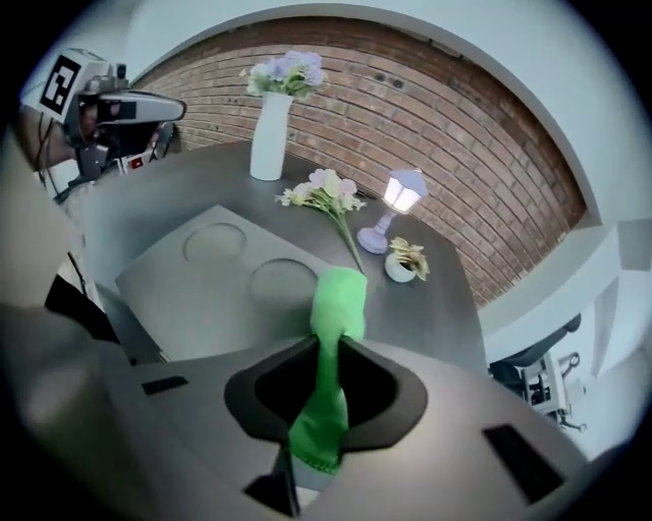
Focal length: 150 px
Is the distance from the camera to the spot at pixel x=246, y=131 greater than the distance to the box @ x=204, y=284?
Yes.
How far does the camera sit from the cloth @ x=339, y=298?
About 0.115m.
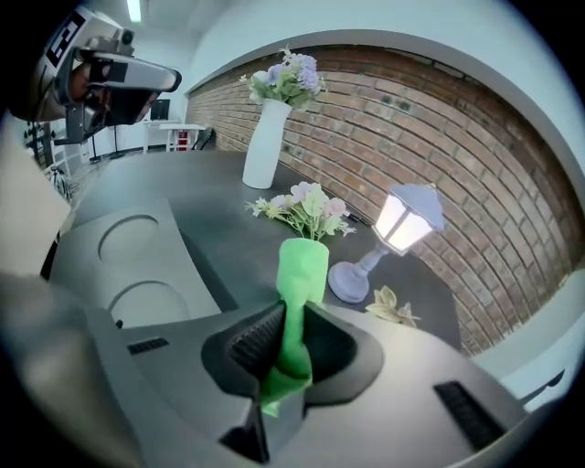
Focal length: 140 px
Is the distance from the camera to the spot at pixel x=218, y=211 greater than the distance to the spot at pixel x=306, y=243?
Yes.
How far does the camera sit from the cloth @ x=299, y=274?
About 0.117m.
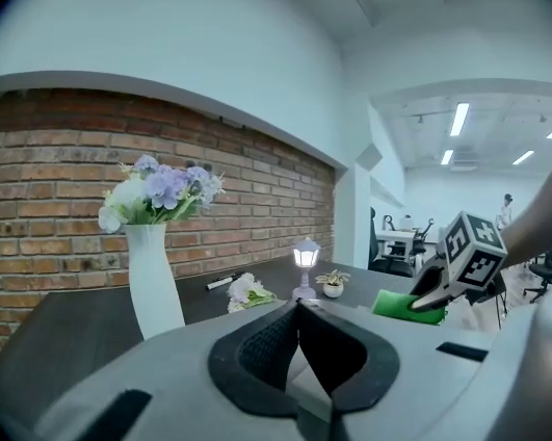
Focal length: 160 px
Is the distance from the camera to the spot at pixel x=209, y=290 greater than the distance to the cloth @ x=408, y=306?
Yes.
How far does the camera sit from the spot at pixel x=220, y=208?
About 0.662m.
